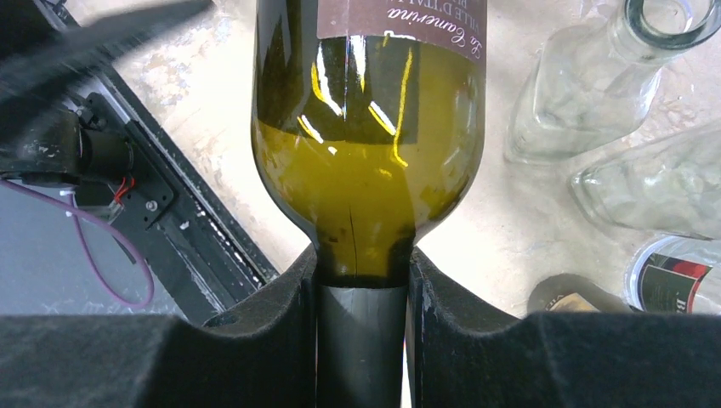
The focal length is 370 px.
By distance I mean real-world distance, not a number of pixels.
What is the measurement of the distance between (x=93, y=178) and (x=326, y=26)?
0.48m

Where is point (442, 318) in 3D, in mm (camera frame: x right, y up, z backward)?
(15, -21, -72)

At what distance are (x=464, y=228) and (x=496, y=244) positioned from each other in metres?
0.04

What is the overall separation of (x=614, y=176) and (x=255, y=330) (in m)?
0.38

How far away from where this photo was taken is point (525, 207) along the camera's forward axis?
0.37 m

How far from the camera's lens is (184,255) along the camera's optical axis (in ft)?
1.54

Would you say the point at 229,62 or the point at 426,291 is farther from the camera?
the point at 229,62

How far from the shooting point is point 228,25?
0.45 meters

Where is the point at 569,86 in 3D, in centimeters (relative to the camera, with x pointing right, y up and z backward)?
(9.8, 6.0, -17.8)

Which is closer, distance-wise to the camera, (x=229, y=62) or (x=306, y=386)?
(x=306, y=386)

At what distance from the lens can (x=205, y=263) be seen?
18.24 inches

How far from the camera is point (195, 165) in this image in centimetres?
47.1

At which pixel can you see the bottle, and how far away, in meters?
[366, 170], 0.099 meters

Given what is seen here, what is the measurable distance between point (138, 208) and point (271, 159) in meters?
0.46

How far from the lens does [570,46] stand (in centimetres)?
17.2

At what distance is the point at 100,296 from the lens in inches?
19.84

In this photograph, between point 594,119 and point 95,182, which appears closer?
point 594,119

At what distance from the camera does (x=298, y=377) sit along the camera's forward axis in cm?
8.8
